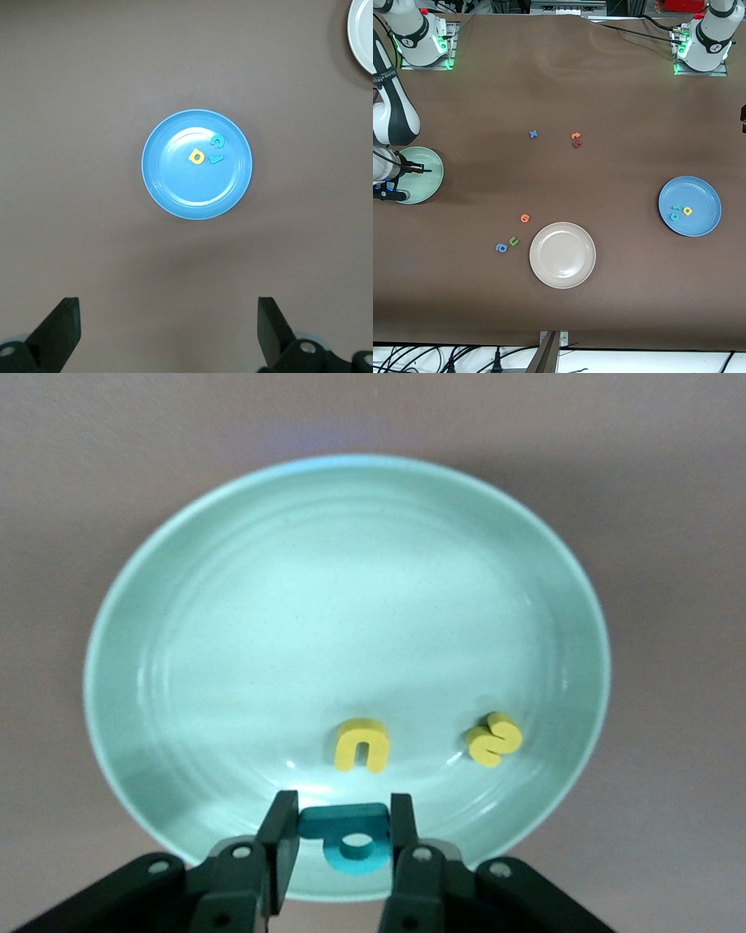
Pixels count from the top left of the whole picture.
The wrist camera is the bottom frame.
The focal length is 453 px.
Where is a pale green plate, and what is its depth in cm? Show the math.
Position in the image: (291, 606)
Opposite edges: (86, 658), (608, 662)
Span in the image = sqrt((608 - 86)**2 + (662 - 658)**2) = 522 px
Physical span ~ 18.6 cm
Distance = focal length * physical span / span in the image = 453 * 18.6 / 522 = 16.1 cm
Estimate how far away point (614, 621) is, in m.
0.191
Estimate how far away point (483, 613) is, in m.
0.179
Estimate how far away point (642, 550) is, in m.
0.178
